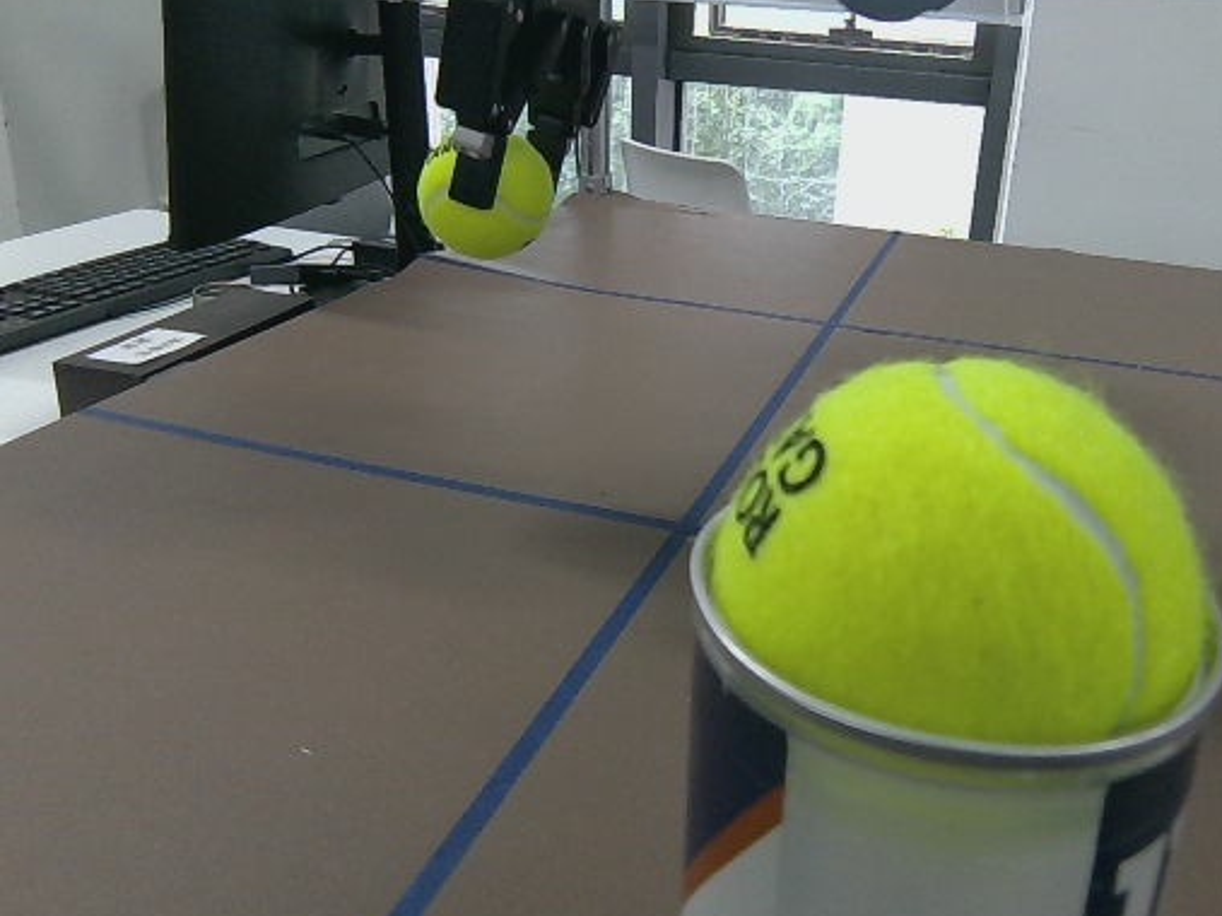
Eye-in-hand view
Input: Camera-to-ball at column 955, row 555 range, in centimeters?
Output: 13
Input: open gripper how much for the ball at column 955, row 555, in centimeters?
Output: 6
